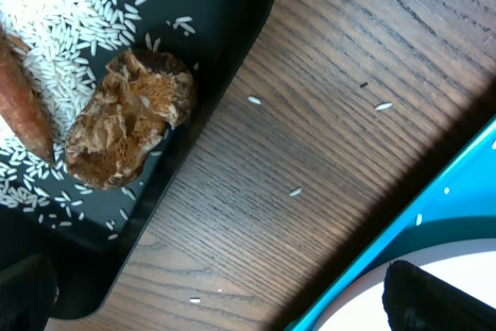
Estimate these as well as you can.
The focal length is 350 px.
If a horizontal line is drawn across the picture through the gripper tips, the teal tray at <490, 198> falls above it.
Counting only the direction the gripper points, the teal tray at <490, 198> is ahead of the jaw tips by 61 mm.
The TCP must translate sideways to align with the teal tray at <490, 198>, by 125 mm right.
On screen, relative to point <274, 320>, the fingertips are higher.
